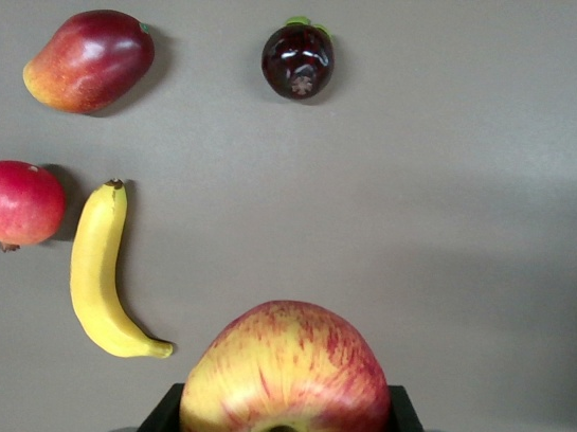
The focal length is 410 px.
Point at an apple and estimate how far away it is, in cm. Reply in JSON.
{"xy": [285, 399], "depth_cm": 11.7}
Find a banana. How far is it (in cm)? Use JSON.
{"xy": [109, 327], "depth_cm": 42.0}
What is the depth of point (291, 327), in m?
0.13
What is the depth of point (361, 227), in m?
0.41
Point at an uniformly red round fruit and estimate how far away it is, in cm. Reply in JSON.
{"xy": [17, 196], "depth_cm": 36.1}
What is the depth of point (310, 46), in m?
0.33
